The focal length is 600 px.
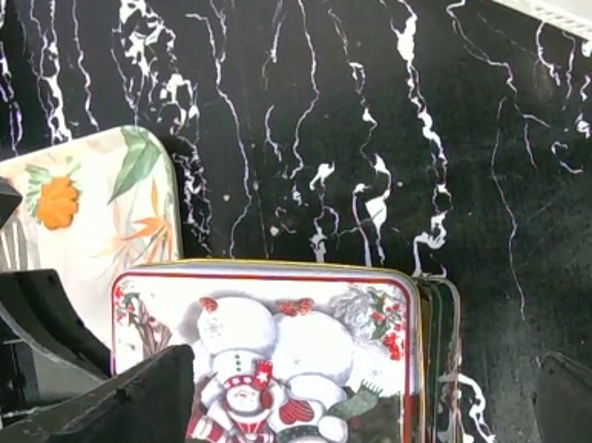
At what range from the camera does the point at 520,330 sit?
338mm

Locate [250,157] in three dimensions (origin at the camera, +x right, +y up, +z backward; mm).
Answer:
(-31, 45, -446)

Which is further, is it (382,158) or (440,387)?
(382,158)

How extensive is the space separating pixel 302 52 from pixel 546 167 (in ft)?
0.610

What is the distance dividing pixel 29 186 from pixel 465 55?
1.277ft

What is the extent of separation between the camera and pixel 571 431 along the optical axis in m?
0.112

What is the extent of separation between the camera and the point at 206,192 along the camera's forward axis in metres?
0.465

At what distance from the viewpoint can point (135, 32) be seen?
1.681 feet

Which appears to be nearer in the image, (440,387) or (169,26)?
(440,387)

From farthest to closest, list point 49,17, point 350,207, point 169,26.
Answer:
1. point 49,17
2. point 169,26
3. point 350,207

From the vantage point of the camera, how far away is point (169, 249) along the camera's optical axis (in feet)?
1.554

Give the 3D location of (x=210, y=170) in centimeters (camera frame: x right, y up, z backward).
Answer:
(-6.2, 3.7, -46.4)

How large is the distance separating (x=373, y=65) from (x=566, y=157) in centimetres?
13.9

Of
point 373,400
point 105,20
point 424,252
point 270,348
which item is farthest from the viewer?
point 105,20

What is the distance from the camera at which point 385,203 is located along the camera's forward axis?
1.276ft

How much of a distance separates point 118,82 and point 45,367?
26.5 cm

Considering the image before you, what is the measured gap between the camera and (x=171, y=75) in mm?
490

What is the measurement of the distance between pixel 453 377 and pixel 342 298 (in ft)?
0.336

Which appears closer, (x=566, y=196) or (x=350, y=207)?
(x=566, y=196)

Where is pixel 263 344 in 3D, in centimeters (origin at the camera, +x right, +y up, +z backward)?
(-1.7, -6.4, -31.4)

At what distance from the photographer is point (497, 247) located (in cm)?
34.9

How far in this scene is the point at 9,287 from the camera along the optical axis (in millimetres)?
342

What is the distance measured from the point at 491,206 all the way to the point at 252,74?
20.0 centimetres
